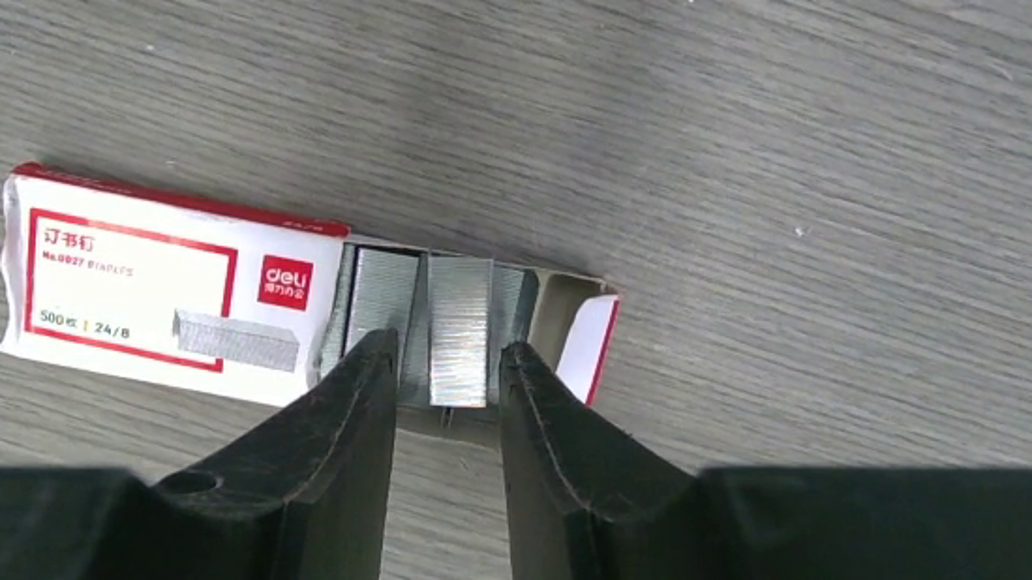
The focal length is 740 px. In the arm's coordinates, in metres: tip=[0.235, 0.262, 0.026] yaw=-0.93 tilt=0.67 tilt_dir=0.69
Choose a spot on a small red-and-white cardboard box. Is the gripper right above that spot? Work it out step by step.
Small red-and-white cardboard box: pixel (107, 259)
Going straight down, the gripper lands at: (445, 353)
Gap right in the image ≈ -0.067 m
Gap up in the image ≈ 0.020 m
Image right, in the arm's axes = (cos(yaw), sin(yaw)) = (cos(-0.93), sin(-0.93)) = (0.598, -0.802)
Image up, in the arm's axes = (-sin(yaw), cos(yaw)) = (0.802, 0.598)
Move = gap right × image right + gap up × image up = -0.067 × (0.598, -0.802) + 0.020 × (0.802, 0.598) = (-0.024, 0.066) m
Target = tip + move = (0.235, 0.262) + (-0.024, 0.066) = (0.211, 0.328) m
Distance to move = √((-0.024)² + 0.066²) = 0.070 m
Lined up (within 0.02 m)? 0.070 ≥ 0.02, so no
